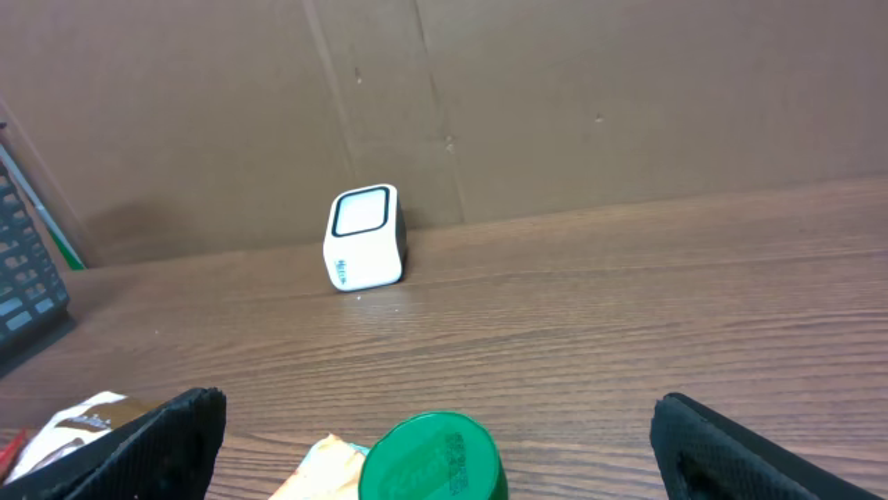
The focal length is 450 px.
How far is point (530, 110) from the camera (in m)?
0.560
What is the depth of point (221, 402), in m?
0.096
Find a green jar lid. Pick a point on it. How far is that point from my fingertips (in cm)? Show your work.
Where the fingertips would meet: pixel (438, 413), depth ≈ 9.5 cm
Green jar lid: pixel (433, 460), depth ≈ 20.4 cm
Forward = object depth − fingertip depth = 20.4 − 9.5 = 10.9 cm
Right of the fingertips ≈ -0.3 cm
Down from the fingertips ≈ 6.2 cm
Total distance = √(forward² + right² + down²) = √(10.9² + (-0.3)² + 6.2²) = 12.5 cm
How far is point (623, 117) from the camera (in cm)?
53.8
